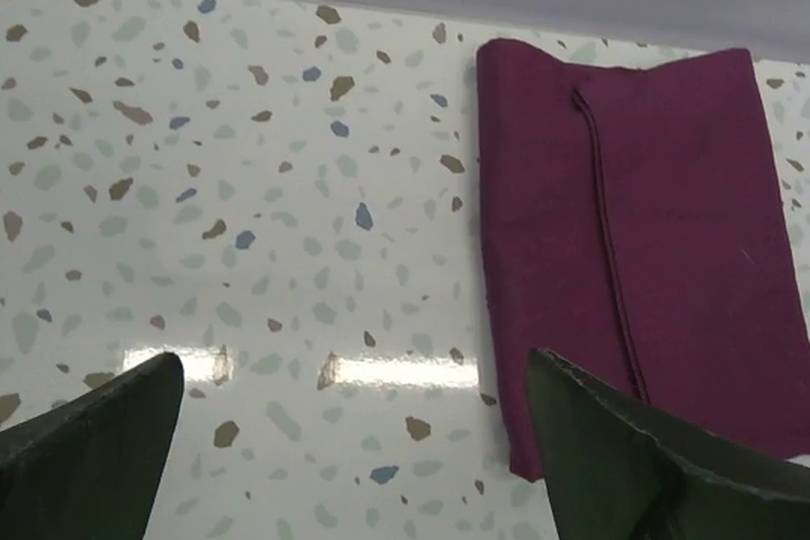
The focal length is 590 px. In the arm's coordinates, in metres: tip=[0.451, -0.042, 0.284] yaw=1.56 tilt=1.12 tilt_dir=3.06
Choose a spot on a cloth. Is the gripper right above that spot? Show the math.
Cloth: at (638, 258)
Spot straight below the gripper: (314, 397)
Error right in the image ≈ 0.236 m
Error up in the image ≈ 0.101 m
Image right, in the arm's axes = (cos(yaw), sin(yaw)) = (cos(1.56), sin(1.56)) = (0.011, 1.000)
Image up, in the arm's axes = (-sin(yaw), cos(yaw)) = (-1.000, 0.011)
Move = error right × image right + error up × image up = 0.236 × (0.011, 1.000) + 0.101 × (-1.000, 0.011) = (-0.098, 0.237) m
New position = tip + move = (0.451, -0.042) + (-0.098, 0.237) = (0.353, 0.195) m
Length of the move = √((-0.098)² + 0.237²) = 0.256 m
Lined up (within 0.02 m)? 0.256 ≥ 0.02, so no
